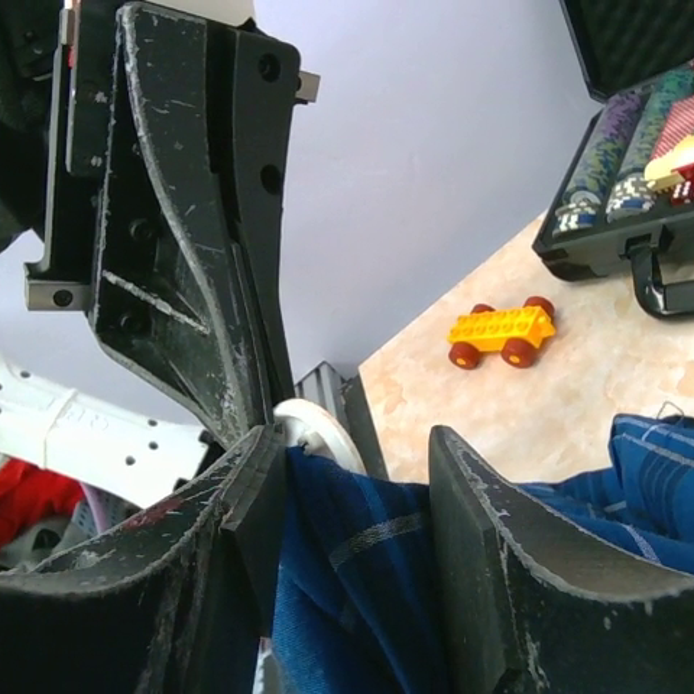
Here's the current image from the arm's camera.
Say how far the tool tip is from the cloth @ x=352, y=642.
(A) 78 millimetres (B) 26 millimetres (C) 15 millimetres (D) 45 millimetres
(D) 45 millimetres
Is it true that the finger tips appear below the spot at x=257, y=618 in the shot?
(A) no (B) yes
(A) no
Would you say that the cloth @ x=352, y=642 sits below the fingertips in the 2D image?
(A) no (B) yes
(B) yes
